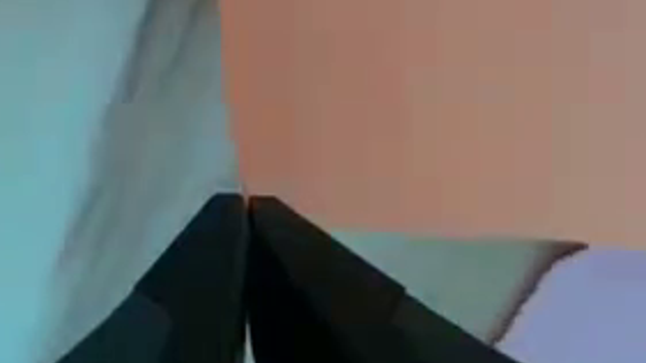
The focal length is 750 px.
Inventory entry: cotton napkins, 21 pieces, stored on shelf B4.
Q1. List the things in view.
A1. A flat orange sheet-like item, a black two-fingered gripper, and a pale blue-green surface with a lavender patch in one corner.

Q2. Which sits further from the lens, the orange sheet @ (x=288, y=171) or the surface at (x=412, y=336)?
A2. the orange sheet @ (x=288, y=171)

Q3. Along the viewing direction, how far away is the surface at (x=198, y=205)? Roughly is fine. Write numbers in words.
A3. nineteen centimetres

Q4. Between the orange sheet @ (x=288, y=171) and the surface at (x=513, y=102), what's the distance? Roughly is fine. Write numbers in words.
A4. six centimetres

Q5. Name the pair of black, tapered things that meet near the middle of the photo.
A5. gripper fingers

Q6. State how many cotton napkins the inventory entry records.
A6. 21 pieces

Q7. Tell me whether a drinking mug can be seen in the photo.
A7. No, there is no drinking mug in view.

